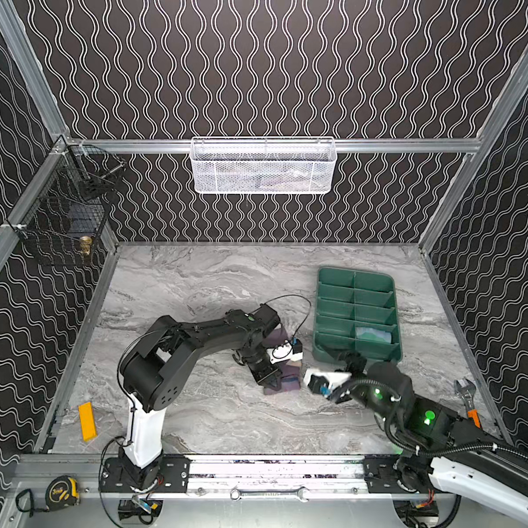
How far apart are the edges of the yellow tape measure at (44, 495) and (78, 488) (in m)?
0.068
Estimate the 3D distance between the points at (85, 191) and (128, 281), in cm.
32.6
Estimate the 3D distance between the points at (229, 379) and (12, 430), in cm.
51.7
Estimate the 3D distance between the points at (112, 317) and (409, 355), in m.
0.904
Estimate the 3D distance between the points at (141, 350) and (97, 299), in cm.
69.3
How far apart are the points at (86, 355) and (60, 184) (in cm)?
50.6
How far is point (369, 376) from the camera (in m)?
0.579
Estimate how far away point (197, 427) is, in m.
0.830
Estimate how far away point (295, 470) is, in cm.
77.1
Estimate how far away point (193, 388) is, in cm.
89.3
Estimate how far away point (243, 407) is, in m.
0.864
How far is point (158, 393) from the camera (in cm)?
49.7
